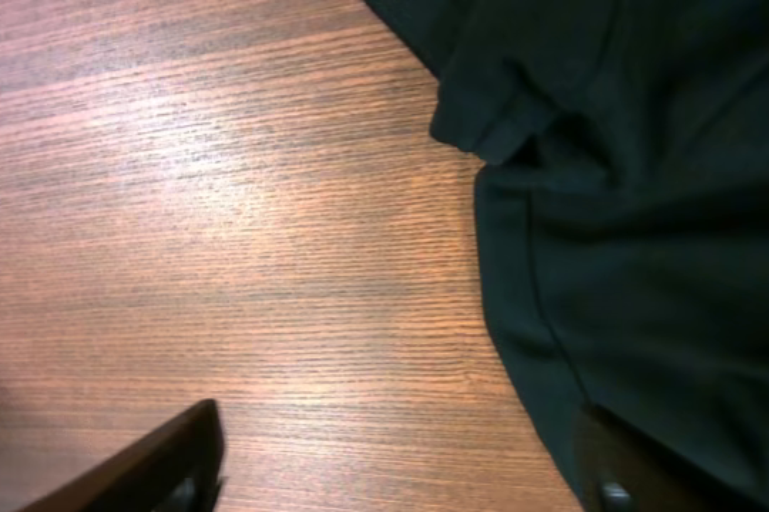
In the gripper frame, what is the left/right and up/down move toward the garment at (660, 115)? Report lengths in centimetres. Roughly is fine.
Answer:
7 cm to the right, 5 cm up
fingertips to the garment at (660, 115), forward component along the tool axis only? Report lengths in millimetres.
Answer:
approx. 69 mm
